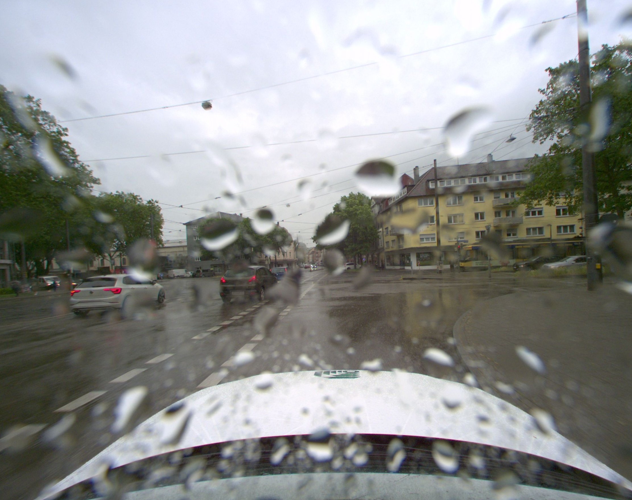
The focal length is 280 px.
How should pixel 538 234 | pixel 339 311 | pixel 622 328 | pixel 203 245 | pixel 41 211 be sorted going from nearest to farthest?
pixel 622 328, pixel 339 311, pixel 41 211, pixel 538 234, pixel 203 245

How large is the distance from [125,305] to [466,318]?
11.4 metres

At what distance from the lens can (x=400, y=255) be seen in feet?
175

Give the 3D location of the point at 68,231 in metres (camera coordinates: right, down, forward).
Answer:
(-55.56, -3.94, 66.46)

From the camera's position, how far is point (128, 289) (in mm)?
10740

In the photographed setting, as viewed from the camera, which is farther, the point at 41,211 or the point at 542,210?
the point at 542,210

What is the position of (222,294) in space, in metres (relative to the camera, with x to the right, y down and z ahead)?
(-3.74, 1.79, 11.38)

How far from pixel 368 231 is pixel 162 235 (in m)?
50.1

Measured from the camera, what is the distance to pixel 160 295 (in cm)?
1315

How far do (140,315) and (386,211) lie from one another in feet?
159

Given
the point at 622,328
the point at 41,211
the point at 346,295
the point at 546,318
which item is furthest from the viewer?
the point at 41,211

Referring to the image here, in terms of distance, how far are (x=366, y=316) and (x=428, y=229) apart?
3755 centimetres

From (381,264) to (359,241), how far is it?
14.4 meters

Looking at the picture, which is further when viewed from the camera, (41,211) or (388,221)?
(388,221)

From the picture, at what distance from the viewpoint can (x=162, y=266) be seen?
50.4 meters

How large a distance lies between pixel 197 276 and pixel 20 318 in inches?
2396

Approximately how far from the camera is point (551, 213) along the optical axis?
124 ft

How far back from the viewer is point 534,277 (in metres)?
19.0

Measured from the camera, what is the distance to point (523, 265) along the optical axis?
23868 mm

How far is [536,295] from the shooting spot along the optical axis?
33.5ft

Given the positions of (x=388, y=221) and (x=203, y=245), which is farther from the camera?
(x=203, y=245)

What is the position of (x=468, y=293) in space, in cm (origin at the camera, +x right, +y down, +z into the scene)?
(682, 193, 1184)

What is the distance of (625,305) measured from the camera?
7.56 metres
